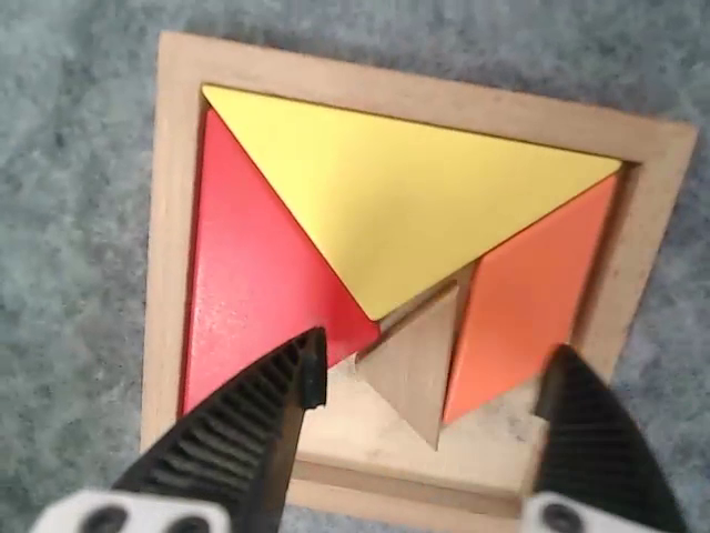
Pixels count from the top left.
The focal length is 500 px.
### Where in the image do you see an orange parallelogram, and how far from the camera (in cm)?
(521, 312), 12 centimetres

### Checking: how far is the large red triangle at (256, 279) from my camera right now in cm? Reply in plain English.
The camera is separated from the large red triangle at (256, 279) by 13 centimetres.

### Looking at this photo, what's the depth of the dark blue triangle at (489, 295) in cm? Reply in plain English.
I can't spot any dark blue triangle.

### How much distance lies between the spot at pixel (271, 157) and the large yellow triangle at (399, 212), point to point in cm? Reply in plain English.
Straight-line distance, the spot at pixel (271, 157) to the large yellow triangle at (399, 212): 3 centimetres.

